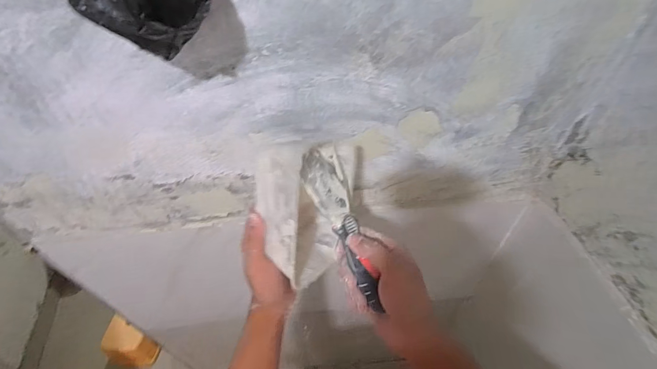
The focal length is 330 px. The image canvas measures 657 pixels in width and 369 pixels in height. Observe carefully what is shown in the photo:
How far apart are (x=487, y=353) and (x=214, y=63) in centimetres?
90.2

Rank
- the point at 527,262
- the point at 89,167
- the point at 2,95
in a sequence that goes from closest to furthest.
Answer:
the point at 2,95 → the point at 89,167 → the point at 527,262

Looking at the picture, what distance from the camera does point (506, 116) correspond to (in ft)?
1.660

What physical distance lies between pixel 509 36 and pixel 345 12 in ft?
0.691

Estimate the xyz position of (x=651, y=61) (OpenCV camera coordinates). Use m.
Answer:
(0.411, -0.156, 0.416)

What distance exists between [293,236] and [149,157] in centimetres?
31.3

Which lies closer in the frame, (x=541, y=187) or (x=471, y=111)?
(x=471, y=111)

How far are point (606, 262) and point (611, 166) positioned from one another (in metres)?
0.155

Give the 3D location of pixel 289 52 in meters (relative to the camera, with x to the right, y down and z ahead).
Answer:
(-0.049, -0.165, 0.409)

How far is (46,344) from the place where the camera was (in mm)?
1507

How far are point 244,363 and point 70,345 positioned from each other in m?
1.643

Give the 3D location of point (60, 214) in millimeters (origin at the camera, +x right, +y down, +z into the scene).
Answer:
(-482, 53, 589)

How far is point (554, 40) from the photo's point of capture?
420 millimetres

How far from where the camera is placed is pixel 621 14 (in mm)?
401

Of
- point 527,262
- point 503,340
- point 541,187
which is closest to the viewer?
point 541,187

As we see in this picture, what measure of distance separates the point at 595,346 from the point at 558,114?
40.2cm

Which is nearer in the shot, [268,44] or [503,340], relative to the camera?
[268,44]

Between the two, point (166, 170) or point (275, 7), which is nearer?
point (275, 7)

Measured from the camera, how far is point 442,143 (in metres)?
0.536

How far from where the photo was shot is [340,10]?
0.377 m

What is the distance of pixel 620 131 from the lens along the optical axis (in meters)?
0.473

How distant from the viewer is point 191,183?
56.0cm

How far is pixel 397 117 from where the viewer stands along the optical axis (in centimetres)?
49.1
